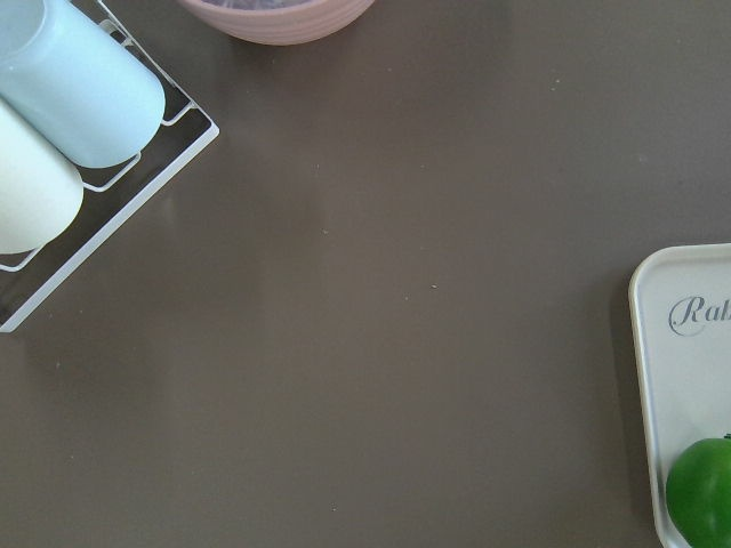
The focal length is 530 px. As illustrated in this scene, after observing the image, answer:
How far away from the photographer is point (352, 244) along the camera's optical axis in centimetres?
39.5

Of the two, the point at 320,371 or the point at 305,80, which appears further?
the point at 305,80

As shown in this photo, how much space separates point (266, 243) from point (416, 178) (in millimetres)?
123

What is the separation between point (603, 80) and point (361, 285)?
0.791 feet

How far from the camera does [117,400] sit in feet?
1.27

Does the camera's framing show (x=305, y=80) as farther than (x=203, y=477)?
Yes

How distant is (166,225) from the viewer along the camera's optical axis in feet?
1.33

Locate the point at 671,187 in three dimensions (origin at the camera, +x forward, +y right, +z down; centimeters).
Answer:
(38.8, 22.3, -6.6)

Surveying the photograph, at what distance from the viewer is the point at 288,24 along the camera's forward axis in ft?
1.11

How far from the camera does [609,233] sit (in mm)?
386

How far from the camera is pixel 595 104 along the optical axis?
400mm

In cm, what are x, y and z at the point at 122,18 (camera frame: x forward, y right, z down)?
(43.1, -19.8, -21.1)

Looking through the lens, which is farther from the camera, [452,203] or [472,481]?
[452,203]

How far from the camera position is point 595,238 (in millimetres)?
386

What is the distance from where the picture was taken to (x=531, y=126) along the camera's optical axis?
1.314 feet

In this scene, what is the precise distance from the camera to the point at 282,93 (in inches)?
16.33

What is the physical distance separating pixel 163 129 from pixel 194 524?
11.52 inches

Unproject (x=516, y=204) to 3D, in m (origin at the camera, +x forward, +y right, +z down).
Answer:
(0.393, 0.111, -0.053)

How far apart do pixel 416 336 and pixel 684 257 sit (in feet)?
0.65

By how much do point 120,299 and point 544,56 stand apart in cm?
37.1

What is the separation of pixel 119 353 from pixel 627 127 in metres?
0.41
